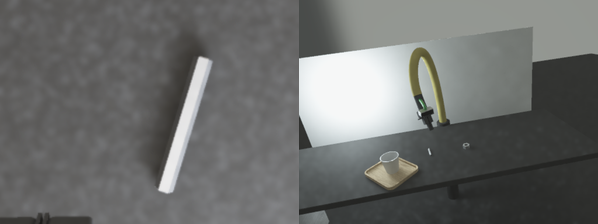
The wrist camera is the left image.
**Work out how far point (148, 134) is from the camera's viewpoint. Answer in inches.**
About 9.4 in.

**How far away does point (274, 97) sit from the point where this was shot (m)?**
About 0.233 m.

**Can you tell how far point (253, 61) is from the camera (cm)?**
About 23.1 cm.

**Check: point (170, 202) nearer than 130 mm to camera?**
No.

